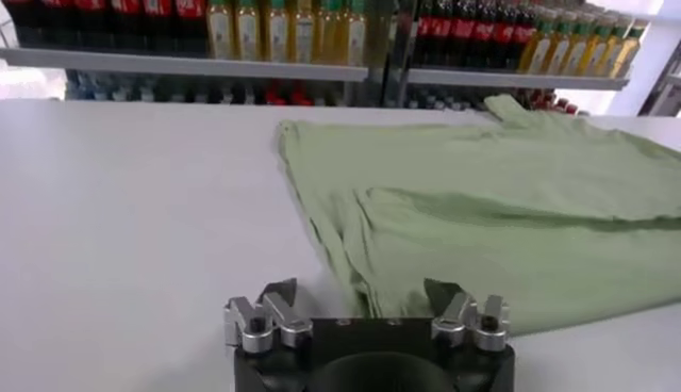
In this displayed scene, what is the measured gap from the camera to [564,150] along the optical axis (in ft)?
1.540

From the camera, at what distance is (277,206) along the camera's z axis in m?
0.303

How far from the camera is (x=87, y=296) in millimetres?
208

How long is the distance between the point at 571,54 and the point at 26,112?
1.409m

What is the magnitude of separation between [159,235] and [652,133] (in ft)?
2.426

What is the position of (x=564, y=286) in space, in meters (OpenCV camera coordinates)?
(0.163, 0.061, 0.254)

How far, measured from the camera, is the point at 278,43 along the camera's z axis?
93.0cm

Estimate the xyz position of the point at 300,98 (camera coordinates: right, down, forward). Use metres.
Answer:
(-0.123, -0.315, 1.074)

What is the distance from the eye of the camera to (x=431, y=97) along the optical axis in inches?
49.40

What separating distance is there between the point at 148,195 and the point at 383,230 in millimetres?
200

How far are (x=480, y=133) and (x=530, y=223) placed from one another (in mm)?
201

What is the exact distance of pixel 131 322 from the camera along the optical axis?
0.197 m

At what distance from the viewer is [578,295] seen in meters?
0.247

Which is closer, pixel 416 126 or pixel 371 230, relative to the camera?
pixel 371 230

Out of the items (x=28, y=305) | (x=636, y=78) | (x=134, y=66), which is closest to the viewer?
(x=28, y=305)

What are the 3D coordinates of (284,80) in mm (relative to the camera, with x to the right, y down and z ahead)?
(-179, -385, 1115)

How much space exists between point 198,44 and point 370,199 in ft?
2.652

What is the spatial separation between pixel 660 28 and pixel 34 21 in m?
2.532

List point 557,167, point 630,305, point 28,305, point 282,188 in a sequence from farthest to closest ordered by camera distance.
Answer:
1. point 557,167
2. point 282,188
3. point 630,305
4. point 28,305

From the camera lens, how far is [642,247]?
12.09 inches

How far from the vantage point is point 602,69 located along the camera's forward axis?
120.9cm

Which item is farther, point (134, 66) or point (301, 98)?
point (301, 98)

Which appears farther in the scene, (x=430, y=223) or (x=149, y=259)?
(x=430, y=223)
